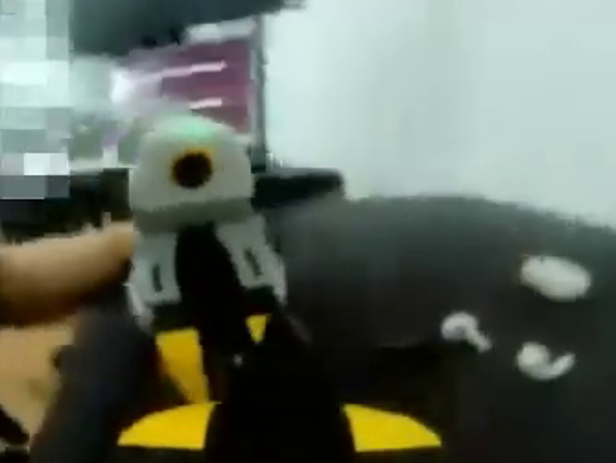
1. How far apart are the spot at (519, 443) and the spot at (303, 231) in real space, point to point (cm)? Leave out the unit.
42.7
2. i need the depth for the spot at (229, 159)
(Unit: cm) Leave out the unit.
22.2
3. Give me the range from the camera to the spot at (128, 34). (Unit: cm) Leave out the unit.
74.4
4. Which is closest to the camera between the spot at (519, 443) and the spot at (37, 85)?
spot at (519, 443)
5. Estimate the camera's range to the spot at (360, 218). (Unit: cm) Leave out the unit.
59.6
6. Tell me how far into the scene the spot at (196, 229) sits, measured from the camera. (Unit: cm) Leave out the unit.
24.0
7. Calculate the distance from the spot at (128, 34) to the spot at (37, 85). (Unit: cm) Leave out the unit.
187.8
